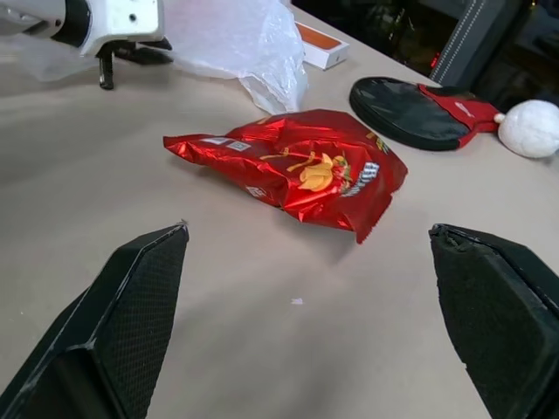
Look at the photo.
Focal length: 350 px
The distance between the lens and the spot at pixel (264, 151) is 278 mm.
Relative to the camera, the spot at pixel (131, 401) sits at a depth of 65 mm.
Looking through the camera, the spot at pixel (486, 79) is about 825 mm away.
